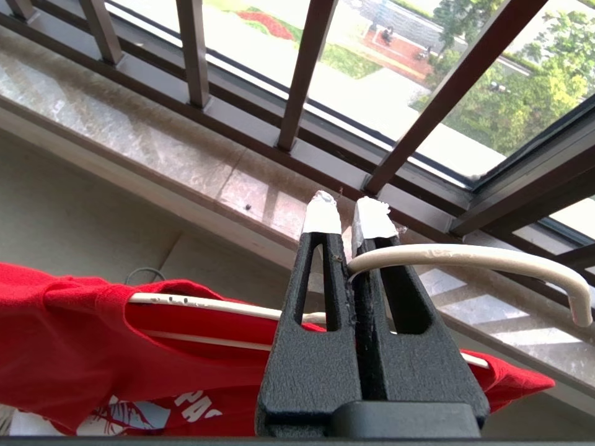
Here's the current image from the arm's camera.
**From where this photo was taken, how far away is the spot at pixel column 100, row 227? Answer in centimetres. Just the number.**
72.6

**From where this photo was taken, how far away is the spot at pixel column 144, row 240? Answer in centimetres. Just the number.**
73.3

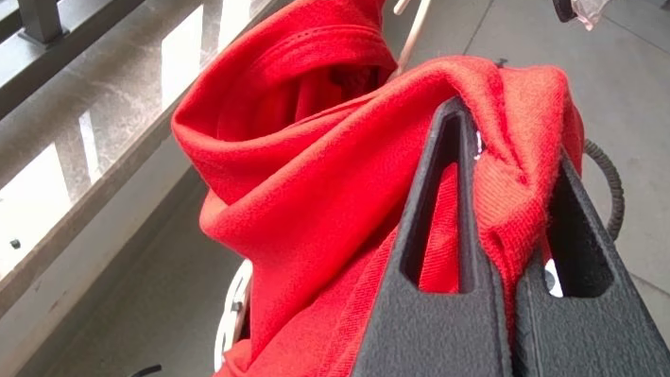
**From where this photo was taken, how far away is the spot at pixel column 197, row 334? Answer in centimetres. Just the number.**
79.8

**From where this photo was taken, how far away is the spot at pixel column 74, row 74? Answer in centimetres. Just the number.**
58.6

